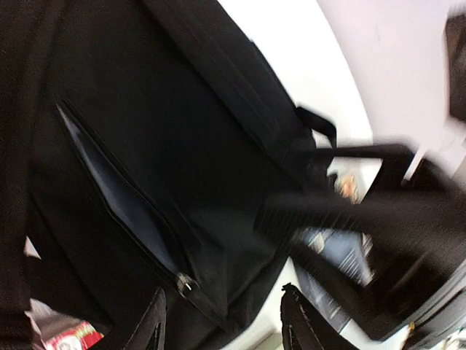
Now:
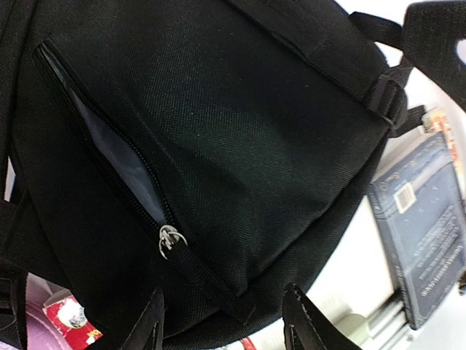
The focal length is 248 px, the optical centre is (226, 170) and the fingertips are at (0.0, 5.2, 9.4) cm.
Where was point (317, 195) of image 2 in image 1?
[264, 252]
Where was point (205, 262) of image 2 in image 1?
[207, 297]
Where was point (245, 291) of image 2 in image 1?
[227, 313]
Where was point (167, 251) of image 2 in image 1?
[185, 292]
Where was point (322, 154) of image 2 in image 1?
[269, 225]
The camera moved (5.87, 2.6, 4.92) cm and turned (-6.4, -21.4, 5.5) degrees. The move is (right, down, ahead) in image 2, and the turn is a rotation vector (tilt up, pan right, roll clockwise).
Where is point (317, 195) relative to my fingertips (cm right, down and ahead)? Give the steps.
Match in image 1: (264, 252)
Lens distortion: small
With the camera's turn undone = (264, 252) rotated by (6.4, 21.4, -5.5) degrees = (374, 222)
Disparity in x = 374 - 317 = 57 px
Pixels from centre = 374 - 226 = 148 px
Depth = (focal length * move right - pixels from centre * move ahead) / disparity = (248 * 5.87 - 148 * 4.92) / 57 = (1455.76 - 728.16) / 57 = 727.6 / 57 = 12.8 cm
Right of the camera ~ 4.9 cm
Down from the camera ~ 1.4 cm
Offset = (right, down, depth) - fingertips = (4.9, 1.4, 12.8) - (0.0, 5.2, 9.4) = (4.9, -3.8, 3.4) cm
Between the fingers? no
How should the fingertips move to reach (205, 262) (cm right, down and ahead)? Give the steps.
Match in image 1: (207, 297)
Lens distortion: noticeable, but triangulation still works here
With the camera's turn undone = (207, 297) rotated by (6.4, 21.4, -5.5) degrees = (312, 266)
Disparity in x = 312 - 205 = 107 px
Pixels from centre = 312 - 226 = 86 px
Depth = (focal length * move right - pixels from centre * move ahead) / disparity = (248 * 5.87 - 86 * 4.92) / 107 = (1455.76 - 423.12) / 107 = 1032.64 / 107 = 9.7 cm
Right of the camera ~ -0.9 cm
Down from the camera ~ 3.8 cm
Offset = (right, down, depth) - fingertips = (-0.9, 3.8, 9.7) - (0.0, 5.2, 9.4) = (-0.9, -1.4, 0.3) cm
Between the fingers? maybe
